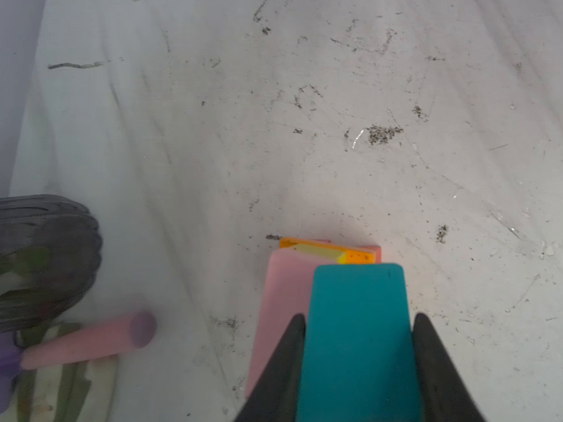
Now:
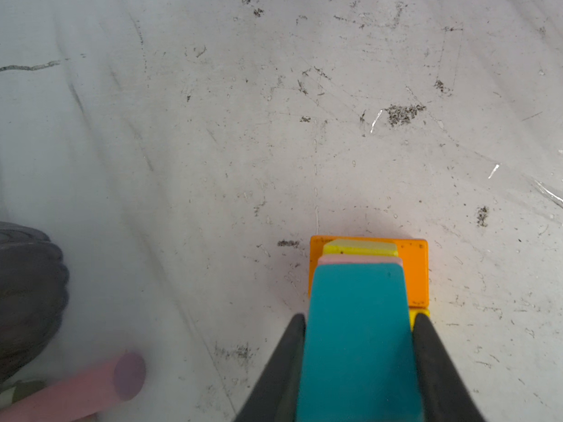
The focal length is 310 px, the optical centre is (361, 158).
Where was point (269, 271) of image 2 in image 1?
[257, 259]
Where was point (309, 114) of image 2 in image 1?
[301, 127]
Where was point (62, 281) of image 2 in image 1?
[97, 247]
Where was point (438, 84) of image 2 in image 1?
[416, 109]
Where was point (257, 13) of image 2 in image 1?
[265, 31]
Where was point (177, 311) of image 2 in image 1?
[182, 282]
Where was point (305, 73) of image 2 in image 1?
[301, 89]
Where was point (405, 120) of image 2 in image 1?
[384, 139]
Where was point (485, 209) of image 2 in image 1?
[445, 227]
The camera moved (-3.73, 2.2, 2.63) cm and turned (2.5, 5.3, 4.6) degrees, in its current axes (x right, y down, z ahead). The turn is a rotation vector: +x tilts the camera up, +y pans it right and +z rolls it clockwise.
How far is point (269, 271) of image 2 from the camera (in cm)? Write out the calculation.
Match in image 1: (257, 259)
Lens distortion: small, but non-square pixels can throw off triangulation
Depth by eye ≈ 21.3 cm
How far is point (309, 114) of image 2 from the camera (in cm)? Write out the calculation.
Match in image 1: (301, 127)
Lens distortion: small
With the camera's turn undone = (301, 127) rotated by (-2.5, -5.3, -4.6) degrees = (269, 146)
Shift in x = 269 - 309 = -40 px
Pixels from centre = 269 - 361 = -92 px
Depth = (focal length * move right - pixels from centre * move ahead) / shift = (310 * (-3.73) - (-92) * 2.63) / (-40) = (-1156.3 - (-241.96)) / (-40) = -914.34 / (-40) = 22.9 cm
